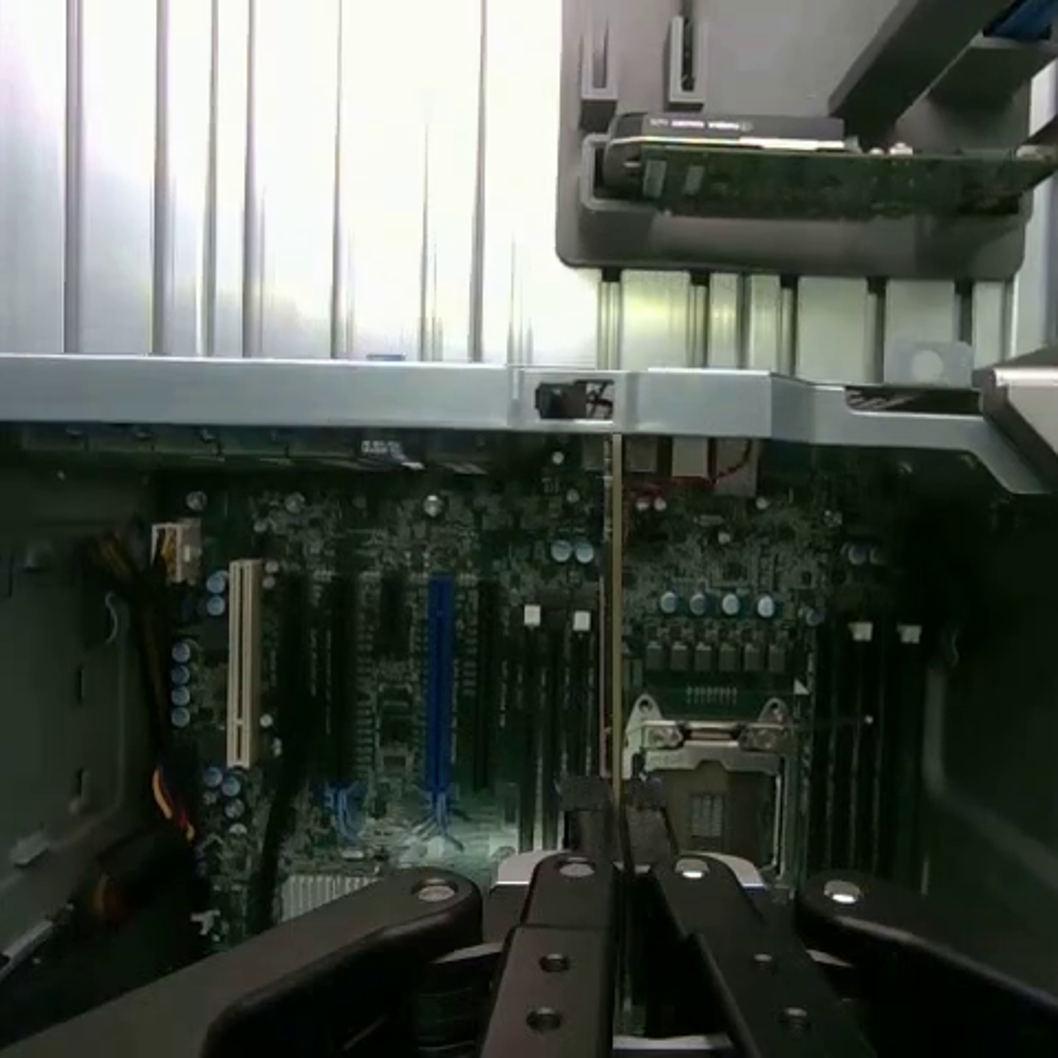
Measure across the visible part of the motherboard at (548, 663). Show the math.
Physical span: about 31.8 cm
Opposite edges: (172, 708), (914, 621)
Apparent span = sqrt((914 - 172)^2 + (708 - 621)^2) = 747 px
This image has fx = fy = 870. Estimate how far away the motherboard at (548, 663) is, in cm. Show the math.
Distance from the camera = focal length * physical span / apparent span = 870 * 31.8 / 747 = 37.0 cm
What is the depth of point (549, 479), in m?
0.37
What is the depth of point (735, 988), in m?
0.08
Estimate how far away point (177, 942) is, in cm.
33.8
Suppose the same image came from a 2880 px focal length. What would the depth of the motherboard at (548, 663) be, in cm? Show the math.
Distance from the camera = focal length * physical span / apparent span = 2880 * 31.8 / 747 = 122.6 cm
